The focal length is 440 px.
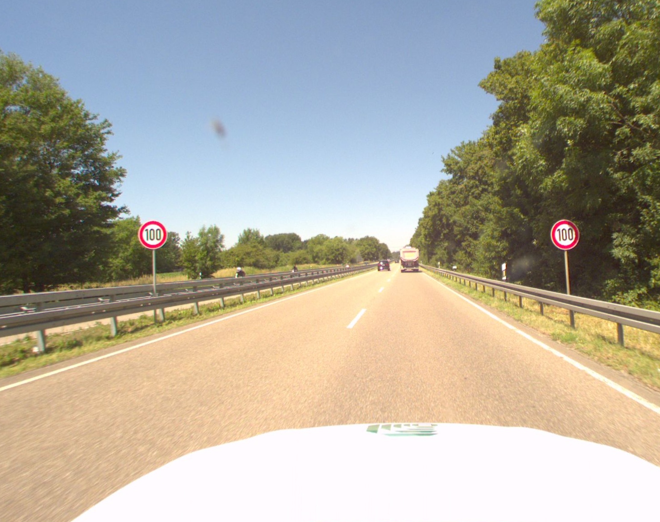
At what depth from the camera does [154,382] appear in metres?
6.06

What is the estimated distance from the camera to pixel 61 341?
31.3 ft

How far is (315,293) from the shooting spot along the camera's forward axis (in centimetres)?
2209

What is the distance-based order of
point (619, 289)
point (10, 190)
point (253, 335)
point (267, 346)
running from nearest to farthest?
point (267, 346) → point (253, 335) → point (619, 289) → point (10, 190)

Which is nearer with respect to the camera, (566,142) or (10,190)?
(566,142)

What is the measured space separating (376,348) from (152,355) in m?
3.75

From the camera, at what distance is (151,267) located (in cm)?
8491

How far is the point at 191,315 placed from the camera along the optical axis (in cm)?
1351

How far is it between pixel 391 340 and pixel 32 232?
99.6ft

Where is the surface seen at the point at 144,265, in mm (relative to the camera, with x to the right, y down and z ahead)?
(-31563, 784, 82923)

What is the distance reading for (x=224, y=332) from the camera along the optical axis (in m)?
10.2

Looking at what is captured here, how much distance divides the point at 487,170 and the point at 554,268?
1079 cm

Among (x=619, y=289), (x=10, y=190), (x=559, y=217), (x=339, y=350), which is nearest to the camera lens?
(x=339, y=350)

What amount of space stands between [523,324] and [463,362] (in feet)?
13.9

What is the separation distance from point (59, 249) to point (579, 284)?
3013cm

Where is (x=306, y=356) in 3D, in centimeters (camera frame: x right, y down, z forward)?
(-30, 151, 712)

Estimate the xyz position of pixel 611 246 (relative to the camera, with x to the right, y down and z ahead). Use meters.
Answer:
(7.24, -0.36, 10.25)

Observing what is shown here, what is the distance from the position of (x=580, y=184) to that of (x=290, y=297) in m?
12.4

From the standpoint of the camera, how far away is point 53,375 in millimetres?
6804

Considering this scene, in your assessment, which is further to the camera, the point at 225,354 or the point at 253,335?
the point at 253,335

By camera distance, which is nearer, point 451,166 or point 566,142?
point 566,142

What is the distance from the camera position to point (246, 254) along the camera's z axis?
76.5m

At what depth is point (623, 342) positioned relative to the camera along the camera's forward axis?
6669mm
